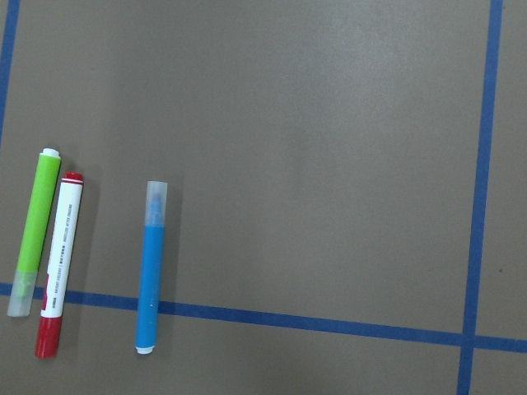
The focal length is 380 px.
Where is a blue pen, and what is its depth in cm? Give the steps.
Location: (156, 188)
Edge pixels: (144, 353), (157, 181)
Size in the image = sqrt((157 - 144)^2 + (353 - 181)^2) = 172 px
Actual size ≈ 13.2 cm
Depth = focal length * actual size / size in the image = 380 * 13.2 / 172 = 29.2 cm
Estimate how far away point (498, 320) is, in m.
0.30
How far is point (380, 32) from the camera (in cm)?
31.3
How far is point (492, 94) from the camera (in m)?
0.31
